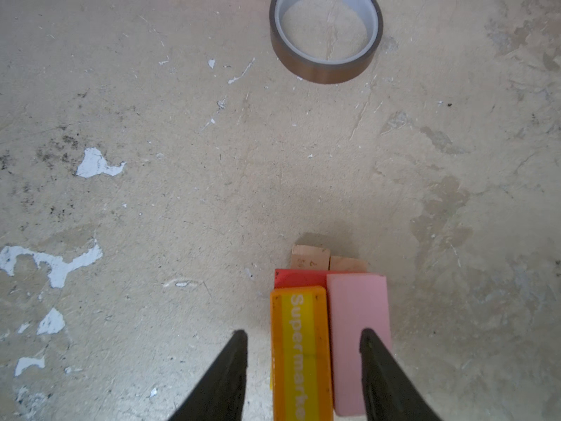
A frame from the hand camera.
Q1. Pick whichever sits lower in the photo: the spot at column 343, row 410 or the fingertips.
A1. the spot at column 343, row 410

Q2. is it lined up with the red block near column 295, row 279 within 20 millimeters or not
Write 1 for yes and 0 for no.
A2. 1

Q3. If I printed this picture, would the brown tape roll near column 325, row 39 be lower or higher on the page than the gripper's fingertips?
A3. higher

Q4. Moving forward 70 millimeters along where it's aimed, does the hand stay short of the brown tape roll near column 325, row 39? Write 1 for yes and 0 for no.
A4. 1

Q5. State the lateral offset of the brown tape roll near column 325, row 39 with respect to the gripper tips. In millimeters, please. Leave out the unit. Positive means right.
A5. +23

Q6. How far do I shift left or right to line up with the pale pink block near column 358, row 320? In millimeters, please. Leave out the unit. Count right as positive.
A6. +29

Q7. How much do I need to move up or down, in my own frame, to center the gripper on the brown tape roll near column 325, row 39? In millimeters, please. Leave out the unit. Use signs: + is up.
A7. +117

